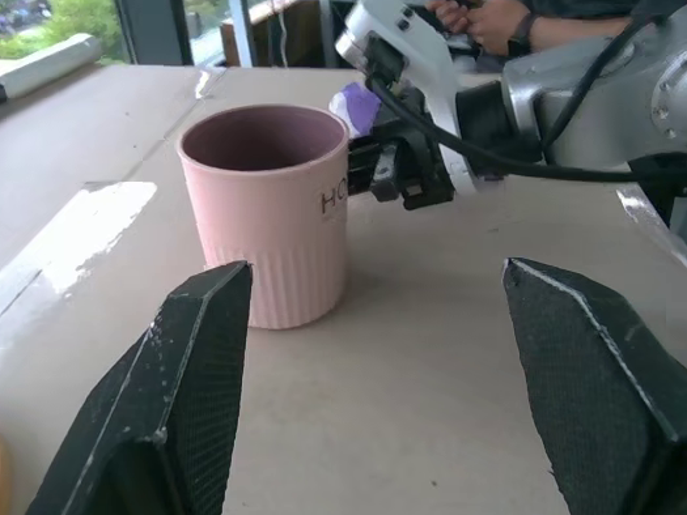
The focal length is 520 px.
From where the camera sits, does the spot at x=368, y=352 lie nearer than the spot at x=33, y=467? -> no
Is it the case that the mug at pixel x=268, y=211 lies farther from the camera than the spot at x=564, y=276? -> yes
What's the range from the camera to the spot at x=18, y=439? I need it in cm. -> about 21.2 cm
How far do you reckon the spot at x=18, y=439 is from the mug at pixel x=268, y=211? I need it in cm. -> about 14.0 cm
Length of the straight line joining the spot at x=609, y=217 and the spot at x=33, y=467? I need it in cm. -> about 35.4 cm
